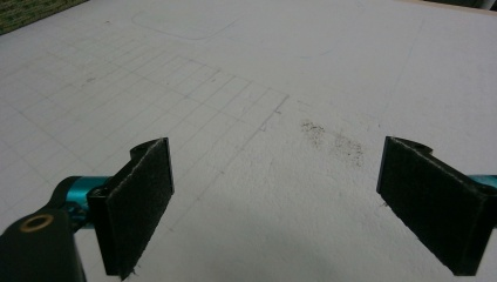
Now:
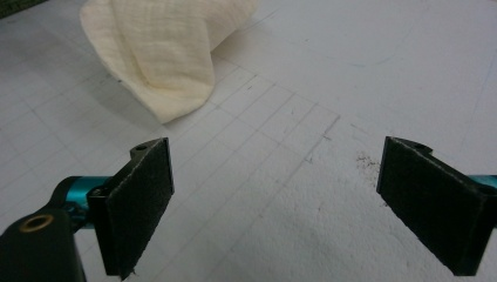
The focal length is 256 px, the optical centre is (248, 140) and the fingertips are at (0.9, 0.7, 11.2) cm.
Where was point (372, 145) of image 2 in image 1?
[314, 114]
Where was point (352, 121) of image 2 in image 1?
[298, 98]
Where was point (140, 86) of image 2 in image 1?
[118, 86]
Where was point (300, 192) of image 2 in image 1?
[255, 152]
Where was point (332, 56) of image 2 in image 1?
[283, 52]
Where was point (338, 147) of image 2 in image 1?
[286, 118]
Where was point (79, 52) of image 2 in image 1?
[61, 63]
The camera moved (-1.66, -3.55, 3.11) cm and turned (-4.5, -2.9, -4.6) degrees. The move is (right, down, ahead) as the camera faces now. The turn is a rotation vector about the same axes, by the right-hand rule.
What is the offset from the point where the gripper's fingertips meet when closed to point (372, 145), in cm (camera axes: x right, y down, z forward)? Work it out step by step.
In image 1: (314, 114)
Lens distortion: small
Corrected for the turn = (314, 114) rotated by (4.5, 2.9, 4.6) degrees = (332, 99)
Disparity in y = 99 - 145 = -46 px
Pixels from centre = 99 - 140 = -41 px
Depth = (focal length * move down - pixels from centre * move ahead) / disparity = (256 * (-3.55) - (-41) * 3.11) / (-46) = (-908.8 - (-127.51)) / (-46) = -781.29 / (-46) = 17.0 cm
Right of the camera = (x - centre x) * depth / focal length = (372 - 248) * 17.0 / 256 = 8.2 cm
Down from the camera = (y - centre y) * depth / focal length = (145 - 140) * 17.0 / 256 = 0.3 cm
Offset = (right, down, depth) - fingertips = (8.2, 0.3, 17.0) - (0.9, 0.7, 11.2) = (7.3, -0.4, 5.8) cm
Between the fingers? no
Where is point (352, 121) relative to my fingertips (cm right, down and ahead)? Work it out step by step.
In image 1: (298, 98)
Lens distortion: small
Corrected for the turn = (298, 98) rotated by (4.5, 2.9, 4.6) degrees = (317, 81)
Disparity in y = 81 - 121 = -40 px
Pixels from centre = 81 - 140 = -59 px
Depth = (focal length * move down - pixels from centre * move ahead) / disparity = (256 * (-3.55) - (-59) * 3.11) / (-40) = (-908.8 - (-183.49)) / (-40) = -725.31 / (-40) = 18.1 cm
Right of the camera = (x - centre x) * depth / focal length = (352 - 248) * 18.1 / 256 = 7.4 cm
Down from the camera = (y - centre y) * depth / focal length = (121 - 140) * 18.1 / 256 = -1.3 cm
Offset = (right, down, depth) - fingertips = (7.4, -1.3, 18.1) - (0.9, 0.7, 11.2) = (6.5, -2.0, 6.9) cm
Between the fingers? no
